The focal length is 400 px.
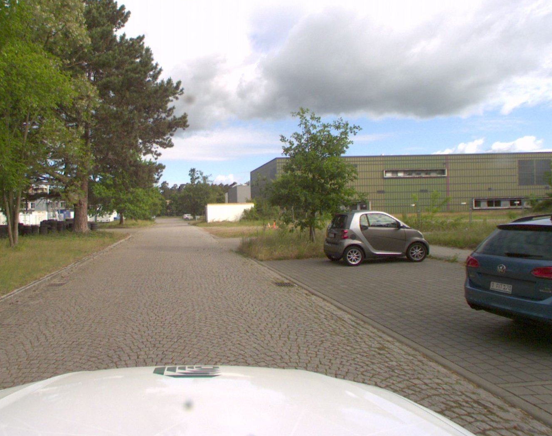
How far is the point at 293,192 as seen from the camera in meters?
15.4

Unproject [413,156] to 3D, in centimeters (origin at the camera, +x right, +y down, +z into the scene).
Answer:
(2180, -1022, 7473)

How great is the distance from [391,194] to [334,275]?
2586 inches

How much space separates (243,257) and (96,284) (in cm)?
672

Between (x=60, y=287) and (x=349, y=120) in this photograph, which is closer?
(x=60, y=287)

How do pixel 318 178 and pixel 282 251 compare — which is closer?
pixel 282 251

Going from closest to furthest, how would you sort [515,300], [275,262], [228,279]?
1. [515,300]
2. [228,279]
3. [275,262]

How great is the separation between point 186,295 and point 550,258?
5251 mm

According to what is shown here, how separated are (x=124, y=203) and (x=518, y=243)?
4736 centimetres

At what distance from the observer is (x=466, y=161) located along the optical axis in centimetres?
7700

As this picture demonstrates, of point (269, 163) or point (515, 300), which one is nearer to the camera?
point (515, 300)

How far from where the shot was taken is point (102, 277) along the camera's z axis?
31.8 ft

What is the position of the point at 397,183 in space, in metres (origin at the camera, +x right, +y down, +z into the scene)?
(19.21, -5.79, 74.12)

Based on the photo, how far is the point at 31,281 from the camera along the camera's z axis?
843cm

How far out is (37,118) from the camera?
9057mm

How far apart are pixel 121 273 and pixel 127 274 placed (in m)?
0.31

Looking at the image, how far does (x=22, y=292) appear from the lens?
7487 millimetres

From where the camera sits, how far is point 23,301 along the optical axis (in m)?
7.07

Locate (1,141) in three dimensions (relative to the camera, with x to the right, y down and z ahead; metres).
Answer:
(-8.95, -2.48, 11.52)

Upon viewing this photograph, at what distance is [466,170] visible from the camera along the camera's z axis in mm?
77066

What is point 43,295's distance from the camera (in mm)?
7481

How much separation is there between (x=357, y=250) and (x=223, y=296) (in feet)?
19.1

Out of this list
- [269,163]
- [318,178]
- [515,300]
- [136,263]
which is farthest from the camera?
[269,163]
